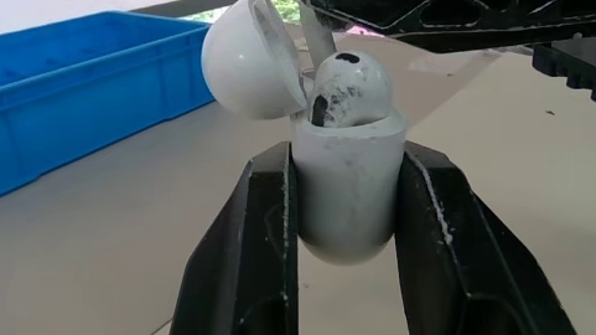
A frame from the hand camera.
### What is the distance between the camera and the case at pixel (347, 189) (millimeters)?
79 mm

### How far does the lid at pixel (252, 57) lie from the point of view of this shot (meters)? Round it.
0.08 m

